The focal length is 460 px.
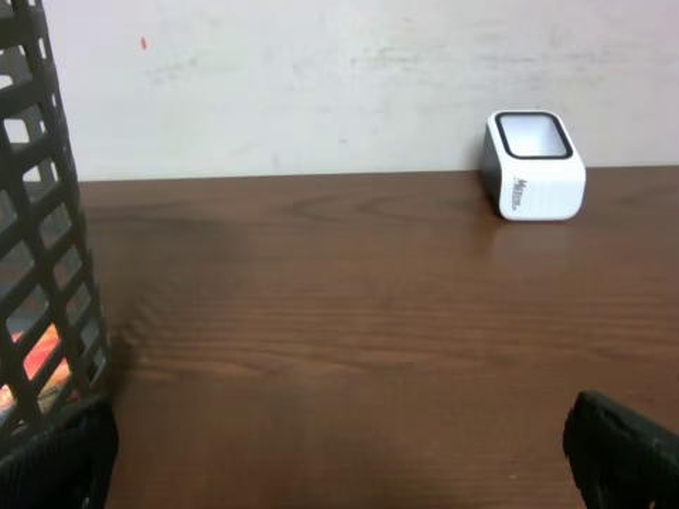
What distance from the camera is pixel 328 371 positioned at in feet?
1.05

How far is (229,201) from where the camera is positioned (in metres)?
0.54

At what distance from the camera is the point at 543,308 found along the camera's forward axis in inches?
14.59

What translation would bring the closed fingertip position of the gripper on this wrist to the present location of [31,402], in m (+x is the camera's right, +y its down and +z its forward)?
(-0.109, 0.019, 0.067)

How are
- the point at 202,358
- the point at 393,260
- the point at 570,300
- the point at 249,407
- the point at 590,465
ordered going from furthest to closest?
the point at 393,260
the point at 570,300
the point at 202,358
the point at 249,407
the point at 590,465

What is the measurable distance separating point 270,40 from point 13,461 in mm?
528

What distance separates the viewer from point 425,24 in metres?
0.52

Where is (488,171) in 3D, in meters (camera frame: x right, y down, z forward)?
(0.175, -0.097, 0.539)

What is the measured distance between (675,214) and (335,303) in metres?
0.40

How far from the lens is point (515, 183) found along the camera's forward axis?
464 mm

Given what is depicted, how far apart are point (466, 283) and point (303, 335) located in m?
0.15

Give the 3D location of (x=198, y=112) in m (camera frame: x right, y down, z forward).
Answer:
(-0.171, -0.173, 0.558)

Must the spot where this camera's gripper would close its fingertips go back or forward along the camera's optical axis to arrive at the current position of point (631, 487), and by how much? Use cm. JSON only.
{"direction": "back", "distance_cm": 2.3}

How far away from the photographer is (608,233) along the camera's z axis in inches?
18.31

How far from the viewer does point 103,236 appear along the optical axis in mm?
480

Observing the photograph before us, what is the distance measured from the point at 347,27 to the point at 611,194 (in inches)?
14.41

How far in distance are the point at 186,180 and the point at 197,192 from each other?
4.7cm

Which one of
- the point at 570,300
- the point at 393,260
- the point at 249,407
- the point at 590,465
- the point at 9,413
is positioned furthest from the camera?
the point at 393,260

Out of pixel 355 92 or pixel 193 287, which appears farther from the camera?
pixel 355 92

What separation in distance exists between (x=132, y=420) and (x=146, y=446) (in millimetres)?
24

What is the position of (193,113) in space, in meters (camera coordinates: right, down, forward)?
(-0.178, -0.171, 0.559)

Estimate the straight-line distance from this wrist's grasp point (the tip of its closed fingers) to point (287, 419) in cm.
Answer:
20.5

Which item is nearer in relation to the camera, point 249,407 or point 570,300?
point 249,407

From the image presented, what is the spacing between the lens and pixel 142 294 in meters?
0.40

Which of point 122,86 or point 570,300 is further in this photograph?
point 122,86

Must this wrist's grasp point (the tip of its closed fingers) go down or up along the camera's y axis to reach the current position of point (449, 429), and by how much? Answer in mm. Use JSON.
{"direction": "down", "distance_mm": 72}

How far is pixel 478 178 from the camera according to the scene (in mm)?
582
